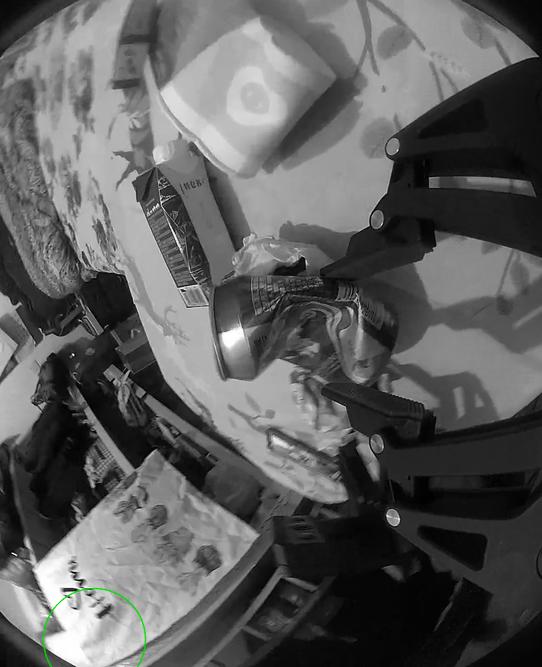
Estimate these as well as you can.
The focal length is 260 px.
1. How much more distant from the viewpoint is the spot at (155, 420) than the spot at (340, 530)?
about 120.2 cm
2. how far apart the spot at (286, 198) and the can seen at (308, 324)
about 9.2 cm
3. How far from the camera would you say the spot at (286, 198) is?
about 15.5 cm
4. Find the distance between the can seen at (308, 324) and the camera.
about 12.4 cm
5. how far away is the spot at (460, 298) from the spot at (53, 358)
about 237.3 cm
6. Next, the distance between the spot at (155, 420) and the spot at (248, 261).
about 147.3 cm
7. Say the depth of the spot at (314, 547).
about 12.0 cm
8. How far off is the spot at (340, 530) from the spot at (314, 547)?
about 3.0 cm
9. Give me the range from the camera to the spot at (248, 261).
about 14.0 cm
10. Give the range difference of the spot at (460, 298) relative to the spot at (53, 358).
about -143.0 cm
